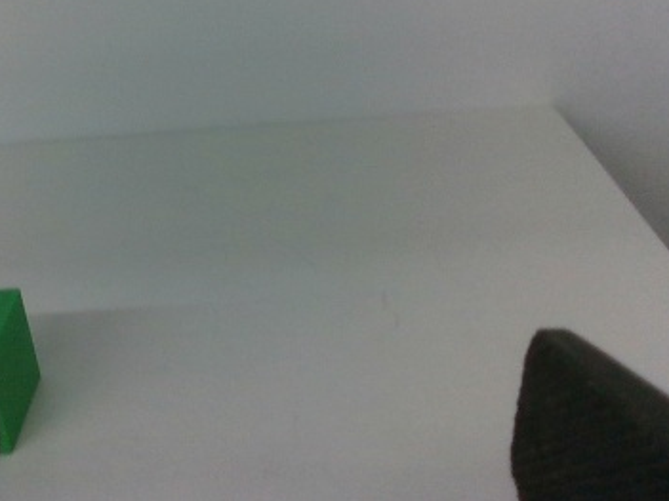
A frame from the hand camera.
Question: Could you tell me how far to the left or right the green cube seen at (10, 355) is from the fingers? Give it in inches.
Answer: The arm's lateral step to align the jaws with the green cube seen at (10, 355) is 3.7 in to the left.

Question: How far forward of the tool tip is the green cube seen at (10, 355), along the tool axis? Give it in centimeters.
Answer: The remaining forward travel before the fingers are even with the green cube seen at (10, 355) is 22.1 cm.

